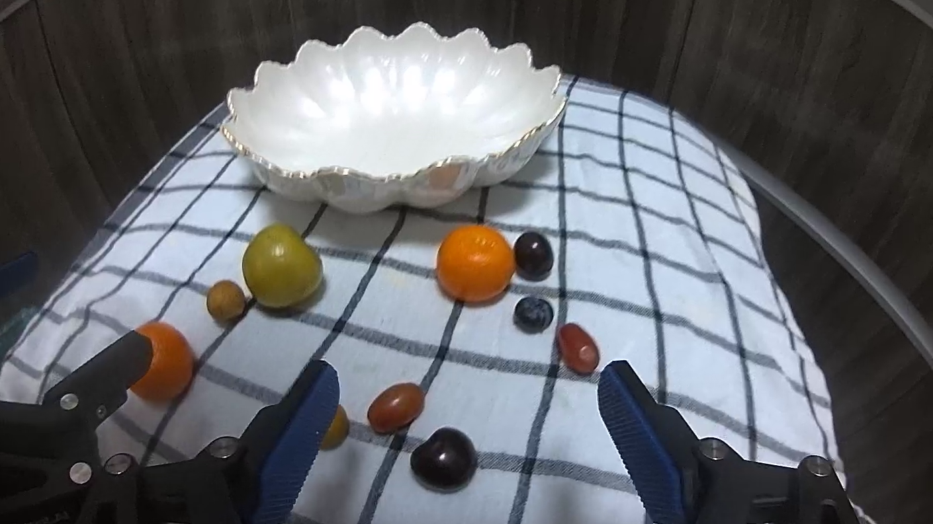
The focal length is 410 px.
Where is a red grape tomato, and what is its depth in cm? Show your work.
Location: (396, 406)
Edge pixels: (380, 392), (411, 423)
Apparent span = sqrt((411 - 380)^2 + (423 - 392)^2) = 44 px
True span: about 2.0 cm
Depth = focal length * true span / apparent span = 410 * 2.0 / 44 = 18.6 cm
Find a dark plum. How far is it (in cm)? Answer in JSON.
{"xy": [443, 459], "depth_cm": 15.1}
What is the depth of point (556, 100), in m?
0.291
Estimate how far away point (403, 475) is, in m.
0.162
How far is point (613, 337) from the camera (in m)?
0.217
